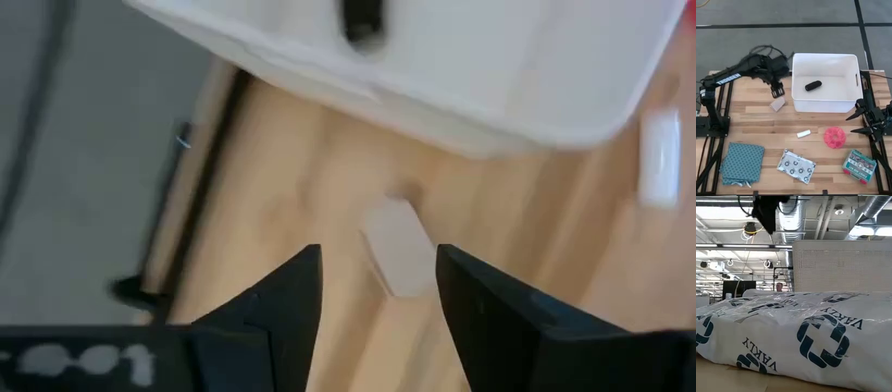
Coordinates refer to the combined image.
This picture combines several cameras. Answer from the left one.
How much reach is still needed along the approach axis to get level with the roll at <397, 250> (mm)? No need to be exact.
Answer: Estimated 234 mm.
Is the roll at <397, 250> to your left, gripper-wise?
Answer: nope
